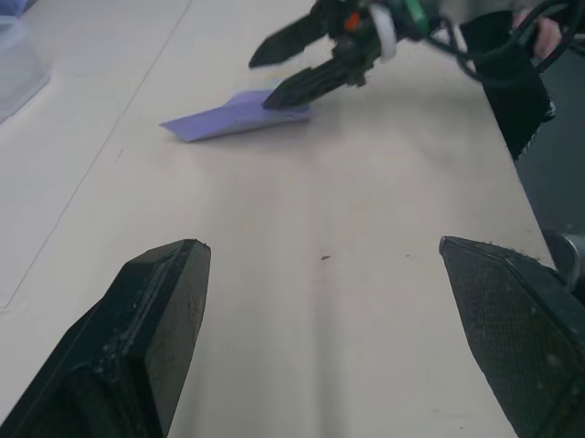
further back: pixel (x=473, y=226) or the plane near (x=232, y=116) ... the plane near (x=232, y=116)
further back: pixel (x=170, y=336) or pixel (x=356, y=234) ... pixel (x=356, y=234)
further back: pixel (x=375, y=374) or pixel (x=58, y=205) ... pixel (x=58, y=205)
